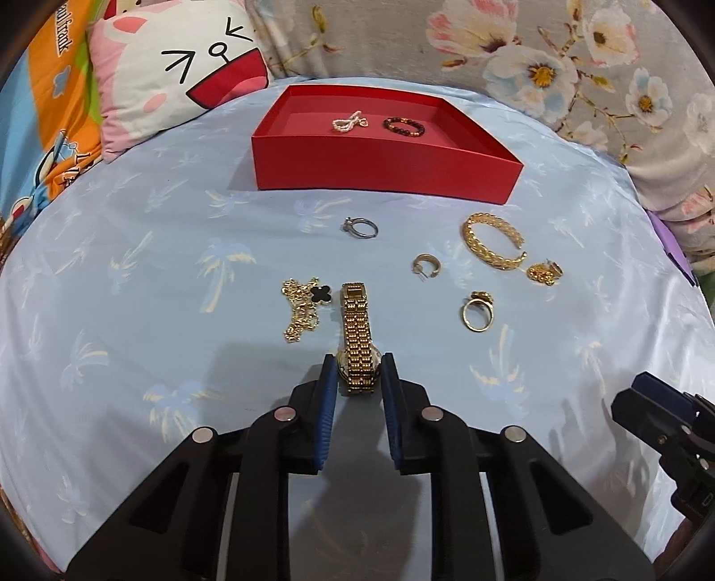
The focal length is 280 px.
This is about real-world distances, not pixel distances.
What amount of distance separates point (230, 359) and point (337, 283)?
0.074 metres

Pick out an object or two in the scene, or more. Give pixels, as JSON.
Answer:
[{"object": "grey floral fabric", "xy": [559, 58]}]

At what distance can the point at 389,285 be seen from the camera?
0.539 ft

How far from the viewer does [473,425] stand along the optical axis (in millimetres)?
116

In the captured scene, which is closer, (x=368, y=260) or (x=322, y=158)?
(x=368, y=260)

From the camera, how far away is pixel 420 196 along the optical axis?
231 mm

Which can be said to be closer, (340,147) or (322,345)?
(322,345)

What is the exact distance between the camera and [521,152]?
0.354 m

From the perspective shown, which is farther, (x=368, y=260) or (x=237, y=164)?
(x=237, y=164)

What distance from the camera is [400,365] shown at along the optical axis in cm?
13.4

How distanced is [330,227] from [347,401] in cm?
12.0

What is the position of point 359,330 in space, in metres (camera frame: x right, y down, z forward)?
(0.001, 0.020, 0.132)

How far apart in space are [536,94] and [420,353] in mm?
646

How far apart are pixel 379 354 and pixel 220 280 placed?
10.3 cm

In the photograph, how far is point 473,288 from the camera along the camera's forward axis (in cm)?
17.0

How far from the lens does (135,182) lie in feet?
0.724

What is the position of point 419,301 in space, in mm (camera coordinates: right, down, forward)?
(36, 7, 159)

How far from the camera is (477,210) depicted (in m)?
0.231
